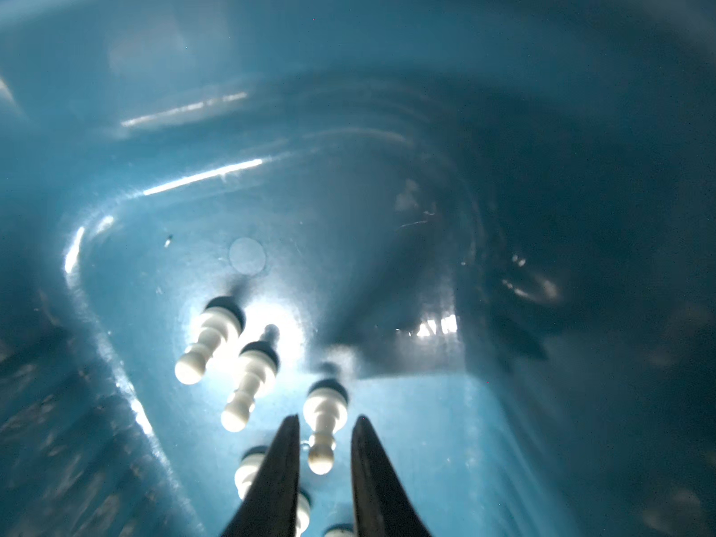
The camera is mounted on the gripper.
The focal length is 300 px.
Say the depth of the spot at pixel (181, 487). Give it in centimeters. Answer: It's about 13.1 cm away.
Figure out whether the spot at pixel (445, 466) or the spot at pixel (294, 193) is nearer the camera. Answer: The spot at pixel (294, 193) is the nearer one.
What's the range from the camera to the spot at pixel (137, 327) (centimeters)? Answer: Roughly 10.1 cm.
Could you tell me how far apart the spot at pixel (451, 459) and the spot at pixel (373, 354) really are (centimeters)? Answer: About 5.4 cm.
